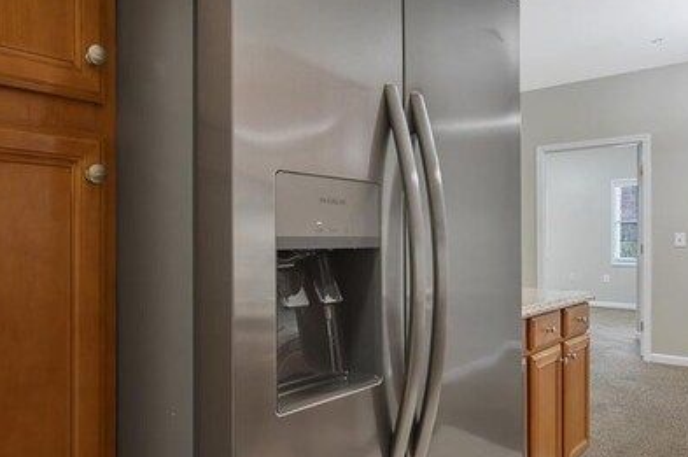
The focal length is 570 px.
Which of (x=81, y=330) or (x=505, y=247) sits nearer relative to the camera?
(x=81, y=330)

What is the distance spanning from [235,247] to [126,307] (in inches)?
11.4

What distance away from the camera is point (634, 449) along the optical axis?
10.1ft

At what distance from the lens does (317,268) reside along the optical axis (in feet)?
3.44

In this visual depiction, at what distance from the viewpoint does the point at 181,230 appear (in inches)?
33.7

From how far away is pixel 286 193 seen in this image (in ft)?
2.84

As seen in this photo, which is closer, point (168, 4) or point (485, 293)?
point (168, 4)

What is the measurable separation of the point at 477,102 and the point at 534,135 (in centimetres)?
496

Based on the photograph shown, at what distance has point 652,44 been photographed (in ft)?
15.2

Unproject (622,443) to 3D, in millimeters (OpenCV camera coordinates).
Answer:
(1553, 1210, 3153)

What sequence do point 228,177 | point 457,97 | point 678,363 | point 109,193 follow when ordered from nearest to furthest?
point 228,177 < point 109,193 < point 457,97 < point 678,363

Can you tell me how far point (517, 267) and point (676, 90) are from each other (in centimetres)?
457

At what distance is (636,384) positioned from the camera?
14.5 ft

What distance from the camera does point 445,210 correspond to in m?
1.14

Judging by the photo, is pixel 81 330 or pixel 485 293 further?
pixel 485 293

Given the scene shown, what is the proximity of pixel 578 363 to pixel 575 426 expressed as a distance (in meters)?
0.28

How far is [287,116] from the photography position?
0.87 m

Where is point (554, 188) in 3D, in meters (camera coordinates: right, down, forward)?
(3.56, -0.66, 9.86)

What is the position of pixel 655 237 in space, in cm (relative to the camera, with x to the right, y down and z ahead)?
(278, 9, 521)

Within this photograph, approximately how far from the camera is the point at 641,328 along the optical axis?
5343 mm

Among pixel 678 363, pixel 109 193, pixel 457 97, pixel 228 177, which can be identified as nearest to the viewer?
pixel 228 177

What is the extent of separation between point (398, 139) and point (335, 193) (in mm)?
174

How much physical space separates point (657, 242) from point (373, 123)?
16.4ft
